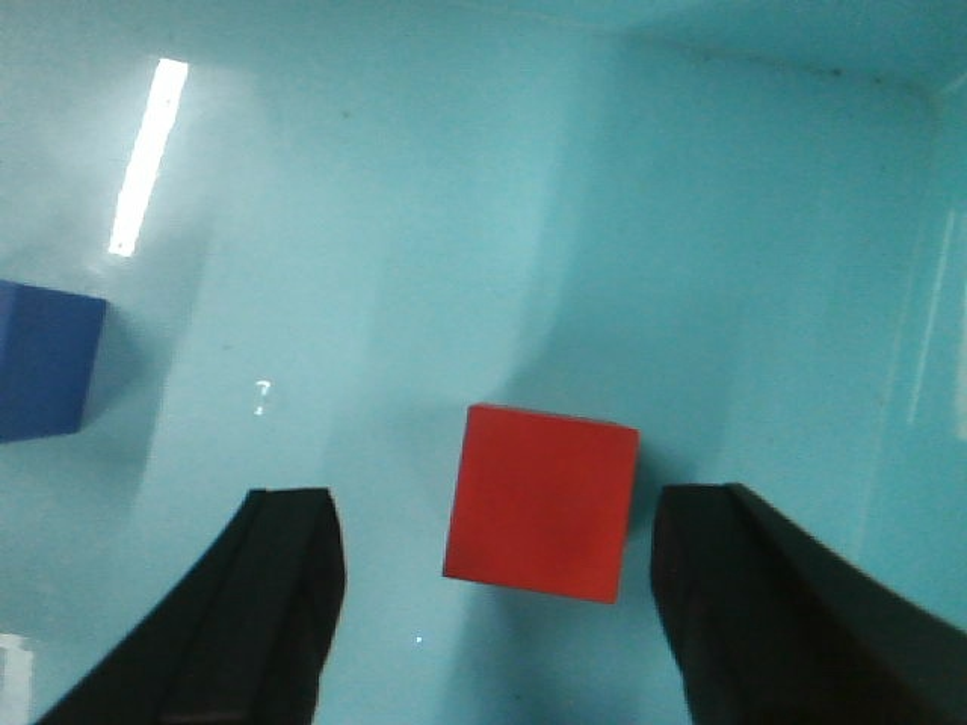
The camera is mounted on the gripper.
how wide the red cube at (541, 503) is? I need it in cm.

3.7

please estimate depth for the blue cube at (46, 358)
I need it in cm.

17.6

Depth to the red cube at (541, 503), please. I need it in cm.

15.8

